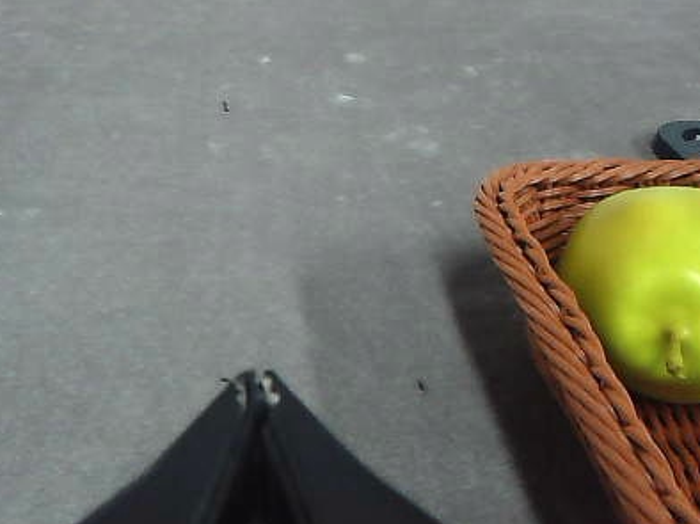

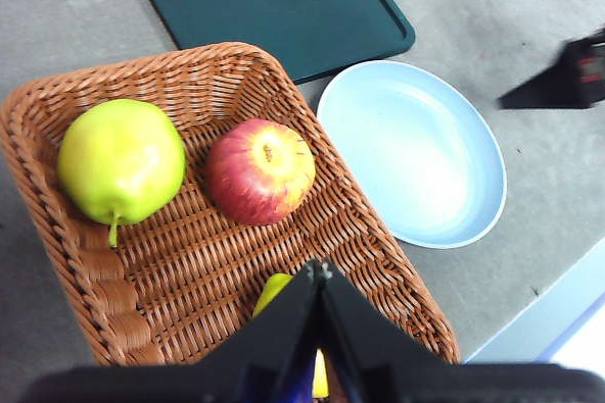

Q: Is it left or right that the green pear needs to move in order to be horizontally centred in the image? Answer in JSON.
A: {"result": "right"}
